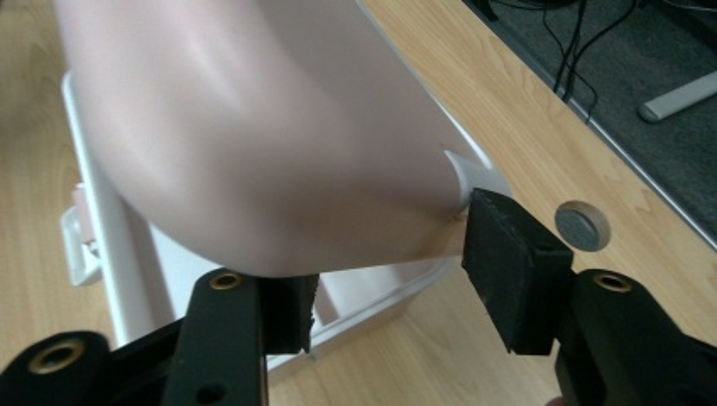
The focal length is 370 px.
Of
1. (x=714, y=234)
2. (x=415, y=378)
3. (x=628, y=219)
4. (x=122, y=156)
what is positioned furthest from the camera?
(x=714, y=234)

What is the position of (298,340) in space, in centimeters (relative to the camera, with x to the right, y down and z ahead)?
(-1.3, 2.9, 7.8)

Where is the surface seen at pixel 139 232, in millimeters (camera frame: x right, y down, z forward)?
(-122, 17, 204)

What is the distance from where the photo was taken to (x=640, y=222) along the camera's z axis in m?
0.332

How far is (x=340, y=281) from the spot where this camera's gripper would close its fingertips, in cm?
18.6

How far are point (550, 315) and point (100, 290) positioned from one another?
32.9 centimetres

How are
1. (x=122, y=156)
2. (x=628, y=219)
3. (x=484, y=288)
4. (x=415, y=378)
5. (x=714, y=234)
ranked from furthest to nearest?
(x=714, y=234), (x=628, y=219), (x=415, y=378), (x=484, y=288), (x=122, y=156)

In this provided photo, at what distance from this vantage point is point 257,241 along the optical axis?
6.4 centimetres

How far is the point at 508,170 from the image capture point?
0.352 m

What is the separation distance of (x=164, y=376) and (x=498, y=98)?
0.401 m

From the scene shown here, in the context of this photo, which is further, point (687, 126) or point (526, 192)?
point (687, 126)

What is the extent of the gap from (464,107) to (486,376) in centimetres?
25.6

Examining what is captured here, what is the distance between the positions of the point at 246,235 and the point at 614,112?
1448 millimetres

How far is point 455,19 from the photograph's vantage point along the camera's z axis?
0.447m

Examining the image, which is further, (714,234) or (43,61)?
(714,234)

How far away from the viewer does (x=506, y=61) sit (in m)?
0.417

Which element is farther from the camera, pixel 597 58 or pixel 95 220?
pixel 597 58

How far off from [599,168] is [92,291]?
0.463 metres

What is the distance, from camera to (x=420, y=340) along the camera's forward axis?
281 mm

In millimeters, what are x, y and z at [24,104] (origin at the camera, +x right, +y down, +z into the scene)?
(-338, -100, 371)

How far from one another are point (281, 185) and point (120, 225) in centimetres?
17.8

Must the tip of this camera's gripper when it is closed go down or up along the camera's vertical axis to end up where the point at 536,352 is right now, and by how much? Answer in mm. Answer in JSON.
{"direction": "down", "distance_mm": 25}

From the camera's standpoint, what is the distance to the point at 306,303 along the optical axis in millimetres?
80

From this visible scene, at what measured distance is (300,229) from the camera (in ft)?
0.220

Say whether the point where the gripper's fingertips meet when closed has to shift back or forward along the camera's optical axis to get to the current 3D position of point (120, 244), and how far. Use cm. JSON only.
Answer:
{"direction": "forward", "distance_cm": 7.4}

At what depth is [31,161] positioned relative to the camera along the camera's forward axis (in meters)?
0.341

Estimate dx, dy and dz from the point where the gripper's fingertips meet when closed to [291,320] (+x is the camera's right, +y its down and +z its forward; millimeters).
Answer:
(-23, 18, -36)
